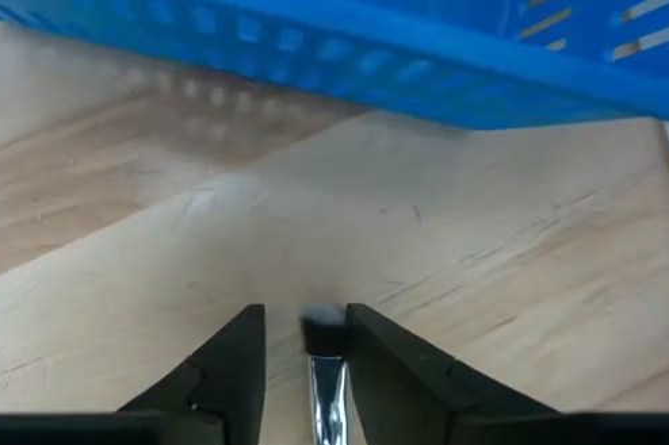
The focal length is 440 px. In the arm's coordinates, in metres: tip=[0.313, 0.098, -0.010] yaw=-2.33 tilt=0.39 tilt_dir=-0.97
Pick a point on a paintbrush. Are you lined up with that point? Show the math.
Paintbrush: at (325, 392)
Spot straight below the gripper: (310, 322)
Offset right in the image ≈ 0.004 m
Offset up in the image ≈ -0.018 m
Image right, in the arm's axes = (cos(yaw), sin(yaw)) = (cos(-2.33), sin(-2.33)) = (-0.688, -0.725)
Image up, in the arm's axes = (-sin(yaw), cos(yaw)) = (0.725, -0.688)
Move = offset right × image right + offset up × image up = 0.004 × (-0.688, -0.725) + (-0.018) × (0.725, -0.688) = (-0.016, 0.009) m
Target = tip + move = (0.313, 0.098) + (-0.016, 0.009) = (0.297, 0.107) m
Distance to move = √((-0.016)² + 0.009²) = 0.018 m
Lined up (within 0.02 m)? 0.018 < 0.02, so yes
